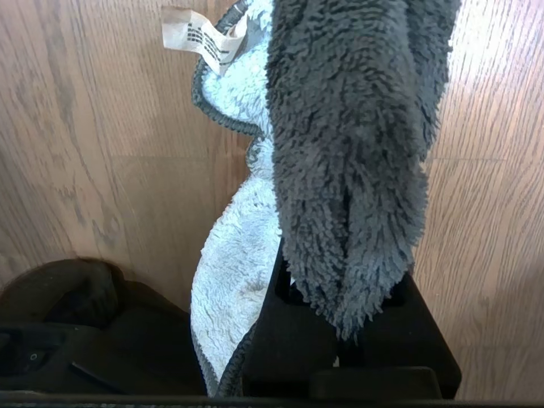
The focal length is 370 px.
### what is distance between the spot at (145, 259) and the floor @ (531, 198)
The distance is about 514 millimetres.

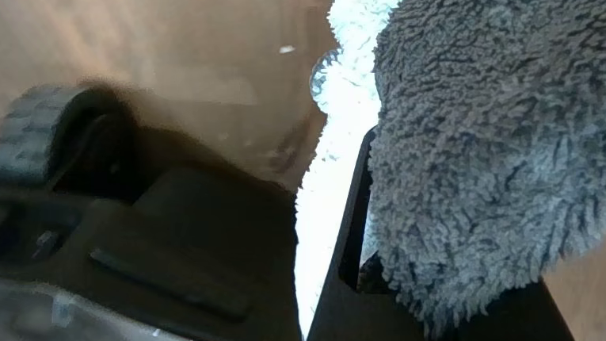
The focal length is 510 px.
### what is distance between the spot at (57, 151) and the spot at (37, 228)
The distance is about 97 millimetres.

